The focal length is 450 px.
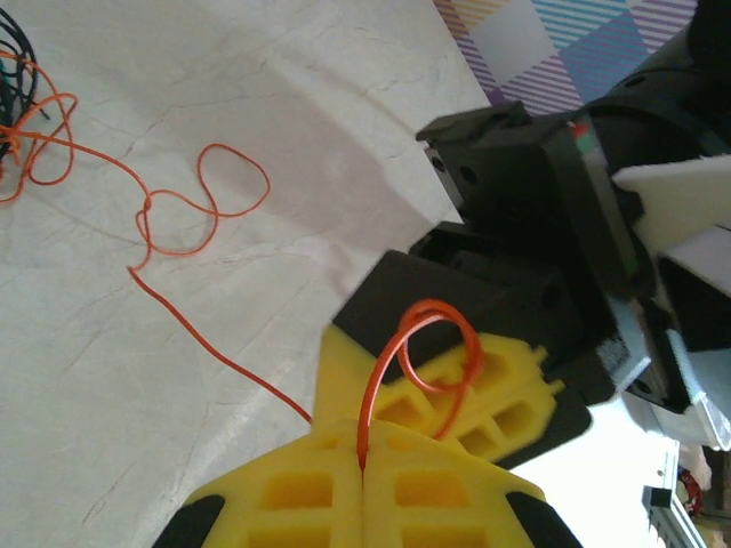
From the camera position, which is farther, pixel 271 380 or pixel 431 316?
pixel 271 380

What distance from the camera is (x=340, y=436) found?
8.2cm

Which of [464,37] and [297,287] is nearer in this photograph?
[297,287]

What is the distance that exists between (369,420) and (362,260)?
0.997ft

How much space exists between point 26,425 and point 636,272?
267mm

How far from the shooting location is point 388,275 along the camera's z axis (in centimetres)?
13.3

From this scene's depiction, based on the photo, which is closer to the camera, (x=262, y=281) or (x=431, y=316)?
(x=431, y=316)

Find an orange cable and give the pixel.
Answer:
(369, 402)

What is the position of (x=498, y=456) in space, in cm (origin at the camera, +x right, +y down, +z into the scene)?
(3.6, 4.7, 11.6)

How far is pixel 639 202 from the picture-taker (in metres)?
0.105

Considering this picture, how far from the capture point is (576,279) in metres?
0.108

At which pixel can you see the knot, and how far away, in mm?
[17, 69], 230 mm

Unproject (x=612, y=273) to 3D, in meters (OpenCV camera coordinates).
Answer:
(0.059, 0.000, 0.104)

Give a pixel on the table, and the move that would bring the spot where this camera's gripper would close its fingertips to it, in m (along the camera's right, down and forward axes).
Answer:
(171, 217), offset (-0.121, -0.072, 0.193)

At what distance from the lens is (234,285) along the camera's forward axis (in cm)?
30.4

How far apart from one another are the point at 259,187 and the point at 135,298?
0.121 metres

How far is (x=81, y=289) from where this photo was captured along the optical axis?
0.804 ft

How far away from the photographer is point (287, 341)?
12.65 inches

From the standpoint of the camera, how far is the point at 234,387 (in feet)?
0.951

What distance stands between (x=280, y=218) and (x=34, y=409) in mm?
191
